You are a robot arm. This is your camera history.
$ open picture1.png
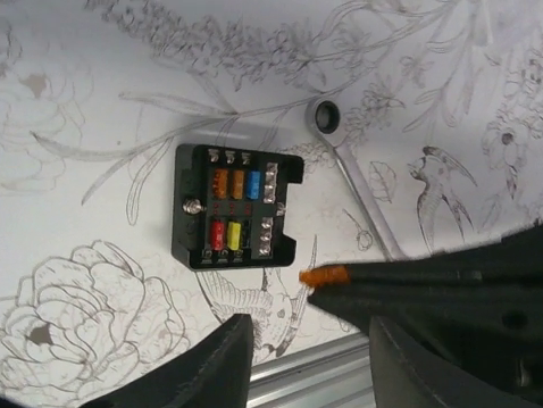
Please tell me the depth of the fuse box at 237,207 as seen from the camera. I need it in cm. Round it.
32

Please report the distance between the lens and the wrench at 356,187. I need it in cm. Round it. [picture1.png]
41

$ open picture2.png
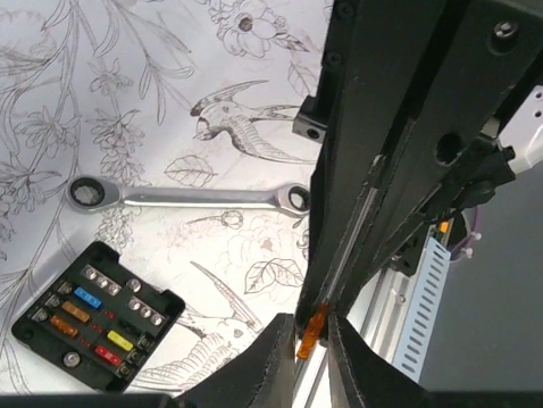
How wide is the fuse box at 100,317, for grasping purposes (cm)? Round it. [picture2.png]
9

